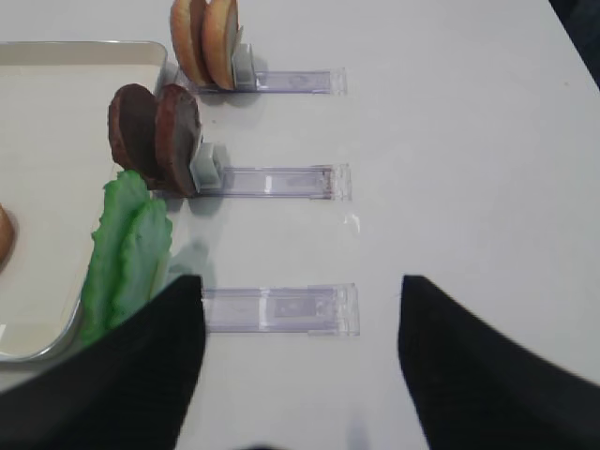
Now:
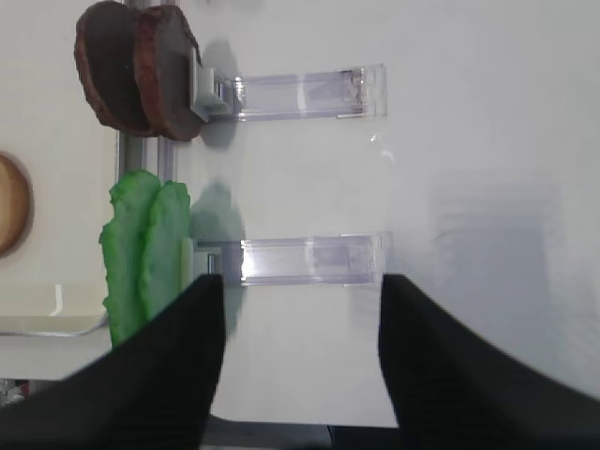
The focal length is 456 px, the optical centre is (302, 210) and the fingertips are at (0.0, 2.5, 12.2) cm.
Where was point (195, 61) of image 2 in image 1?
[199, 141]
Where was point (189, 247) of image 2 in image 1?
[165, 266]
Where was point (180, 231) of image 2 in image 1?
[159, 250]
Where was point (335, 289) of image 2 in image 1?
[299, 337]
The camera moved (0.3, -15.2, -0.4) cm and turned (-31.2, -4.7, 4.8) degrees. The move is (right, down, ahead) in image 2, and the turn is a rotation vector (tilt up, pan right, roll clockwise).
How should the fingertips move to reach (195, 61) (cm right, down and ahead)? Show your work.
In image 1: (199, 141)
Lens distortion: small
Without the rotation = (199, 141) rotated by (31.2, 4.7, -4.8) degrees = (197, -154)
Disparity in y = -154 − 61 = -215 px
Pixels from centre = -154 − 210 = -364 px
Depth = (focal length × move down − pixels from centre × move ahead) / disparity = (456 × (-15.2) − (-364) × (-0.4)) / (-215) = (-6931.2 − 145.6) / (-215) = -7076.8 / (-215) = 32.9 cm
Right of the camera = (x − centre x) × depth / focal length = (195 − 302) × 32.9 / 456 = -7.7 cm
Down from the camera = (y − centre y) × depth / focal length = (61 − 210) × 32.9 / 456 = -10.8 cm
From the fingertips = (right, down, depth) − fingertips = (-7.7, -10.8, 32.9) − (0.0, 2.5, 12.2) = (-7.7, -13.3, 20.7) cm
Between the fingers? no
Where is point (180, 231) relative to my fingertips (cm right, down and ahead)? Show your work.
In image 1: (159, 250)
Lens distortion: small
Without the rotation = (159, 250) rotated by (31.2, 4.7, -4.8) degrees = (181, 0)
Disparity in y = 0 − 231 = -231 px
Pixels from centre = 0 − 210 = -210 px
Depth = (focal length × move down − pixels from centre × move ahead) / disparity = (456 × (-15.2) − (-210) × (-0.4)) / (-231) = (-6931.2 − 84) / (-231) = -7015.2 / (-231) = 30.4 cm
Right of the camera = (x − centre x) × depth / focal length = (180 − 302) × 30.4 / 456 = -8.1 cm
Down from the camera = (y − centre y) × depth / focal length = (231 − 210) × 30.4 / 456 = 1.4 cm
From the fingertips = (right, down, depth) − fingertips = (-8.1, 1.4, 30.4) − (0.0, 2.5, 12.2) = (-8.1, -1.1, 18.2) cm
Between the fingers? no
